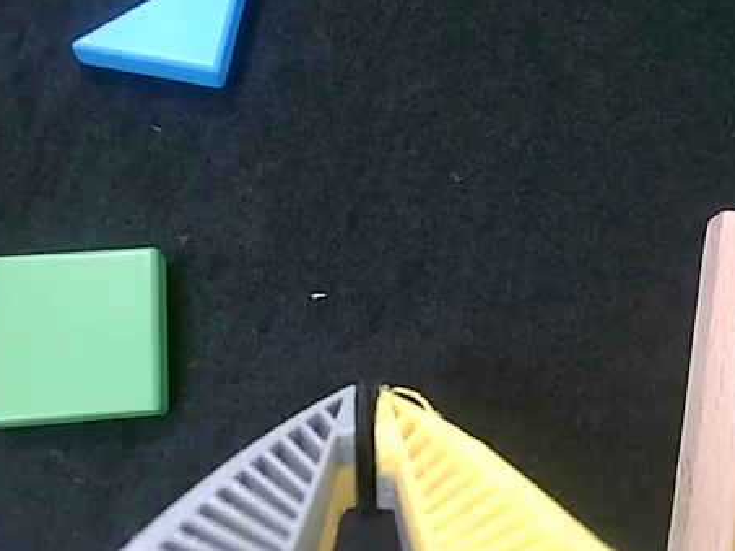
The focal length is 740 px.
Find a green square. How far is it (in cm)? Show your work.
Pixel: (75, 322)
Edge pixels: (69, 254), (73, 420)
Span in the image = √((73 - 69)² + (420 - 254)²) = 166 px
Real span ≈ 3.5 cm
Depth = focal length × real span / span in the image = 740 × 3.5 / 166 = 15.6 cm
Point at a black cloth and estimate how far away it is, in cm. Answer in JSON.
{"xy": [480, 134], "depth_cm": 17.8}
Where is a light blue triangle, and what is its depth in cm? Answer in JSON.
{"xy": [178, 36], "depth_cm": 17.3}
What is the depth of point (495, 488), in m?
0.105
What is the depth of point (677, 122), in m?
0.181
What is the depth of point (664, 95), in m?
0.183
